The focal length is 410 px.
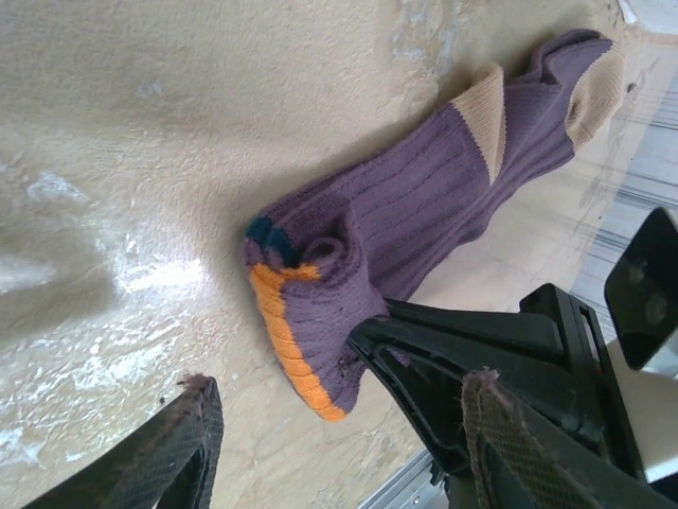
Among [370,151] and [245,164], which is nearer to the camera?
[245,164]

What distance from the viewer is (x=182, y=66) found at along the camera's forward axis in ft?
0.30

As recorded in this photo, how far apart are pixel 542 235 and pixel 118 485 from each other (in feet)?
1.32

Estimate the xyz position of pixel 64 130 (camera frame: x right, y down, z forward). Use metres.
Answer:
(-0.053, -0.024, 0.080)

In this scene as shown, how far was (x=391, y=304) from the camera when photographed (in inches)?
6.23

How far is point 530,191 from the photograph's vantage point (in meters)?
0.30

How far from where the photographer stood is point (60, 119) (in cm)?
7.8

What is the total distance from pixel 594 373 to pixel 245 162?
5.77 inches

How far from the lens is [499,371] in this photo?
14.3 centimetres

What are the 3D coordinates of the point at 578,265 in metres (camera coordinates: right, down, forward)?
(0.367, 0.021, 0.615)

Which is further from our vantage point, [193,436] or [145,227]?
[145,227]

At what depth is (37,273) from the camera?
0.284 feet

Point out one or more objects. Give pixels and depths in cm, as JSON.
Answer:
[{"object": "purple sock", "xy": [423, 202], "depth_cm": 17.0}, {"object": "orange cuff", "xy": [284, 330], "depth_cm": 12.8}]

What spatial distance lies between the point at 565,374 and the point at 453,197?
82 millimetres

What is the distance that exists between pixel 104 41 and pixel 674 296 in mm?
158

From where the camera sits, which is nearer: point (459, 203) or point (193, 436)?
point (193, 436)

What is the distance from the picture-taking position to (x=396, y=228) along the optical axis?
0.17 metres

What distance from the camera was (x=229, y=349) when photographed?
0.455ft
